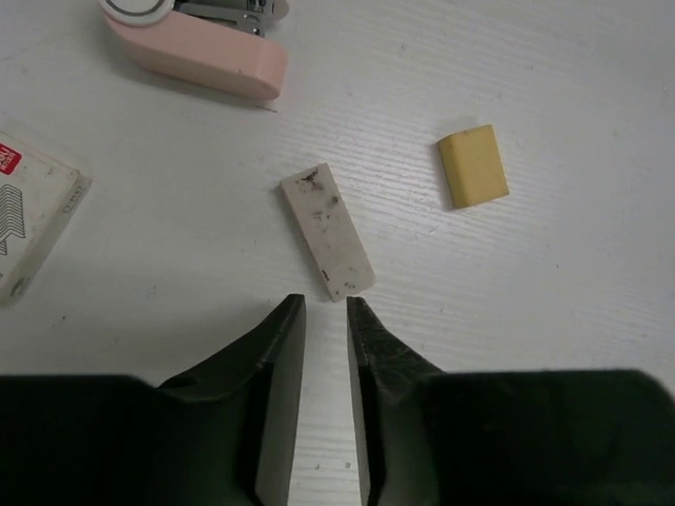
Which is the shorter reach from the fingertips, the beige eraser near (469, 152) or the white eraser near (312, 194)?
the white eraser
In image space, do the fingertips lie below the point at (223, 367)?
no
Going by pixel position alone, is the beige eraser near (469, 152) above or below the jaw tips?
above
